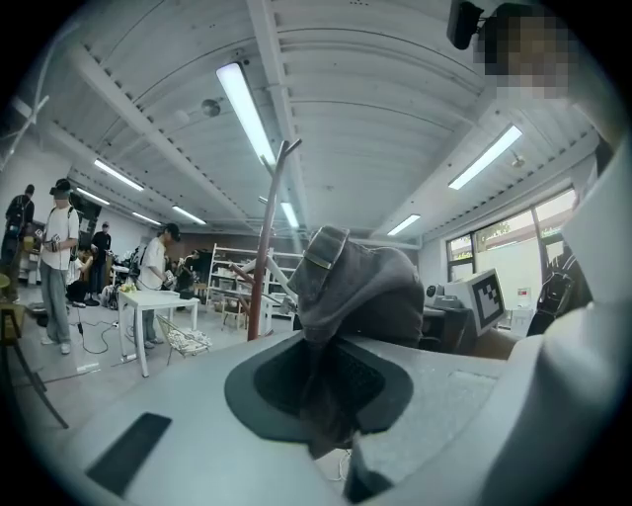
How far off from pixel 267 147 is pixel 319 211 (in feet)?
7.784

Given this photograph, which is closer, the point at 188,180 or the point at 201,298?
the point at 188,180

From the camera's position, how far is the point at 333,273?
10.3cm

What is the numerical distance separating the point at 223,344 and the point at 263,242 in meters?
2.537

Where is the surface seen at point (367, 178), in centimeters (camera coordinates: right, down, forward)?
(88.8, -128.5, 229.2)

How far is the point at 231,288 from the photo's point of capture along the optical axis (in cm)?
418.7

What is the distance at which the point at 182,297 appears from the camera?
55.65 inches

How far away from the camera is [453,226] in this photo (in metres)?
3.159

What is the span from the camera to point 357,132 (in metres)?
1.479

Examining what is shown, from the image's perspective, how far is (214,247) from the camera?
14.633ft

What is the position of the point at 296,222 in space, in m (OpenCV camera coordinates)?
(-0.442, -0.749, 3.497)

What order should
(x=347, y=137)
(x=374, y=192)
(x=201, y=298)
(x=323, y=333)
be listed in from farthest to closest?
(x=201, y=298) → (x=374, y=192) → (x=347, y=137) → (x=323, y=333)

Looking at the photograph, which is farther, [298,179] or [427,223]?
[427,223]

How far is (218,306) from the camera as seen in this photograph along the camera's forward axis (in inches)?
149.34

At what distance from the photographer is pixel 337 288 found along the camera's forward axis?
100 millimetres

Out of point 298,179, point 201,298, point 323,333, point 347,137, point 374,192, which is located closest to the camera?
point 323,333

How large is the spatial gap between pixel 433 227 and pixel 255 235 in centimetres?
561.4

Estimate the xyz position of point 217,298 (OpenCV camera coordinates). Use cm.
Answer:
(-296.8, 136.5, 398.2)

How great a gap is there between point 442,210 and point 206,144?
4.710 metres

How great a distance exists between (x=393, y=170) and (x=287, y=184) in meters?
1.884

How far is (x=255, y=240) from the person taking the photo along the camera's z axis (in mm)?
4793

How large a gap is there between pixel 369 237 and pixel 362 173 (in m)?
2.484

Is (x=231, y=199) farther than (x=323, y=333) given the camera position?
Yes
